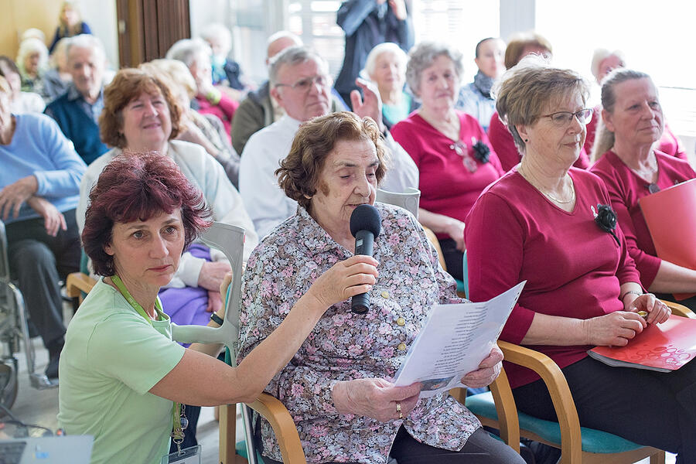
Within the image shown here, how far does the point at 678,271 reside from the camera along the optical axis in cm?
236

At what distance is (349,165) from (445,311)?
551 millimetres

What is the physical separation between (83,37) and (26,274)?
200cm

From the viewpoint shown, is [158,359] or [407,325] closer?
[158,359]

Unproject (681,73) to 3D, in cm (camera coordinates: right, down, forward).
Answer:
(200, -95, 439)

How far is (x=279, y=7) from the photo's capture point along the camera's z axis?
7.58 m

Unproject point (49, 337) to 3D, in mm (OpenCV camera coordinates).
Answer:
(-1378, 487, 3371)

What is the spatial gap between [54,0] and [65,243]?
13.5ft

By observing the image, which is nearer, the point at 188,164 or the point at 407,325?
the point at 407,325

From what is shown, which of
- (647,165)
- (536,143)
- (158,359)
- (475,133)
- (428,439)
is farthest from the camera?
(475,133)

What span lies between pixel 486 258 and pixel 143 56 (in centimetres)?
633

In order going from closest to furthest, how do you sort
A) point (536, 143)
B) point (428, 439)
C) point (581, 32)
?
point (428, 439), point (536, 143), point (581, 32)

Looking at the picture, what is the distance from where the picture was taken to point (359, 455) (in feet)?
5.23

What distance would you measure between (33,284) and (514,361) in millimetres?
2342

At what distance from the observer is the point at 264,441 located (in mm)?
1670

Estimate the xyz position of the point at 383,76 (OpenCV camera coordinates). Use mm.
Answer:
(225, -992, 4680)

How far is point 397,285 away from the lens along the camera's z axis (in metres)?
1.75

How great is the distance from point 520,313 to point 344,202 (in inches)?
22.1

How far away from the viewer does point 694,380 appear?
1821 millimetres

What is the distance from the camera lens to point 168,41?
24.8ft

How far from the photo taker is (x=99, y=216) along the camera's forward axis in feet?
4.73

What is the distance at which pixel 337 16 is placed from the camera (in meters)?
5.30

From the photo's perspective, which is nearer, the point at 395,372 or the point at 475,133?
the point at 395,372
